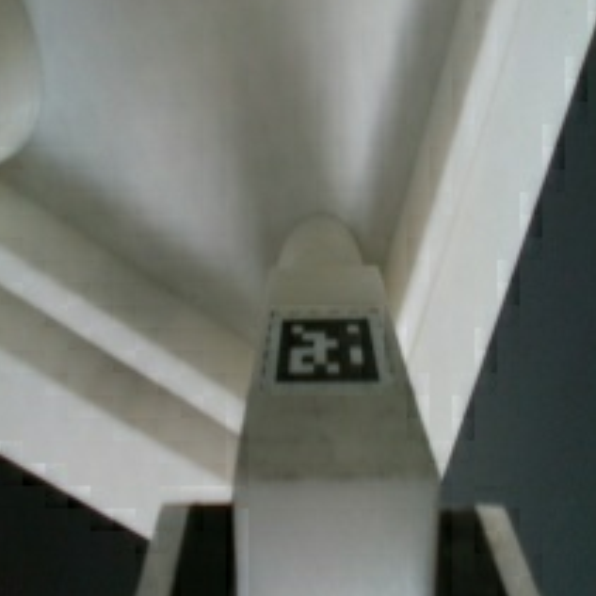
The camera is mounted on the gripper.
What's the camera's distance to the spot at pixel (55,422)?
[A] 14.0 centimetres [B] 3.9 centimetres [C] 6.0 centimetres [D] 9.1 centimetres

[A] 14.0 centimetres

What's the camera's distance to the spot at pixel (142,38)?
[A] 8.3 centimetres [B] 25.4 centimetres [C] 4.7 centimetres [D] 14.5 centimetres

[D] 14.5 centimetres

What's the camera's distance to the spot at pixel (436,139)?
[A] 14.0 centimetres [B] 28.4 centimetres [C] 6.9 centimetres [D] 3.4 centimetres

[A] 14.0 centimetres

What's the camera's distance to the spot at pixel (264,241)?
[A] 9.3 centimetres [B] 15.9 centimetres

[B] 15.9 centimetres

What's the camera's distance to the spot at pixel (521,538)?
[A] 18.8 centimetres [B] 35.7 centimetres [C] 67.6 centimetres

[A] 18.8 centimetres

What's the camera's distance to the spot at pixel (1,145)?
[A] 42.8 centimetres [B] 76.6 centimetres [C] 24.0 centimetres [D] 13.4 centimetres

[D] 13.4 centimetres

